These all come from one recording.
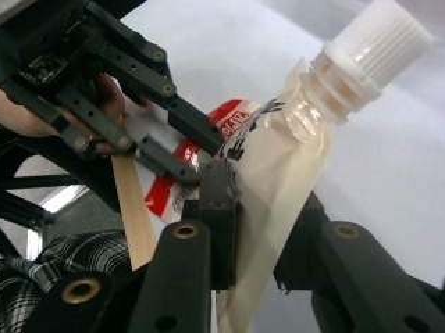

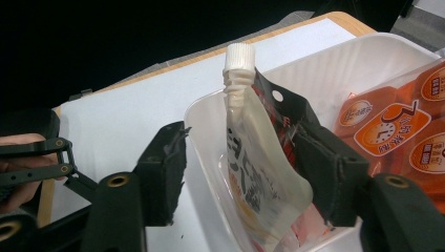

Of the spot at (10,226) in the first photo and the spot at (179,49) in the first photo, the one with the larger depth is the spot at (10,226) in the first photo.
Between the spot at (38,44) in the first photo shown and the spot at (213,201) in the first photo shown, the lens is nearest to the spot at (213,201) in the first photo shown.
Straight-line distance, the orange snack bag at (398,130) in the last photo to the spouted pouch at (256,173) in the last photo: 15.3 cm.
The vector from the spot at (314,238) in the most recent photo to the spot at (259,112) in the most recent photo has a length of 13.5 cm.
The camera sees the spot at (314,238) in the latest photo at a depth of 17.0 cm.
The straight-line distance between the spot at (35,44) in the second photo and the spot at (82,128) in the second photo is 52.9 cm.
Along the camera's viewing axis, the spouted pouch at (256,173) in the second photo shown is 9.6 cm out.
